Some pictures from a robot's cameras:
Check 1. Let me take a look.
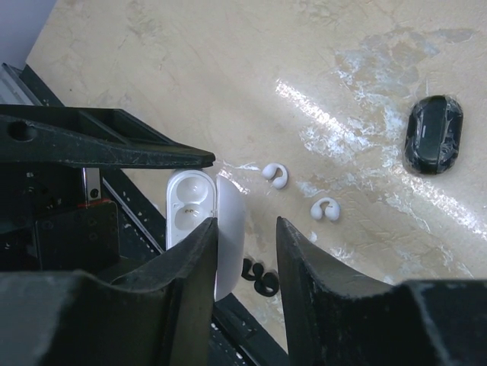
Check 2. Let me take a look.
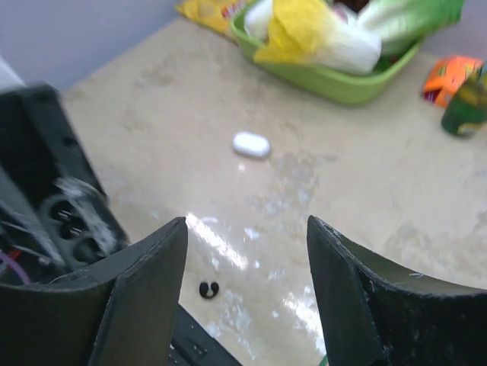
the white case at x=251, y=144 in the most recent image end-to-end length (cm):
6.7
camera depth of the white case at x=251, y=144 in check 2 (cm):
51.0
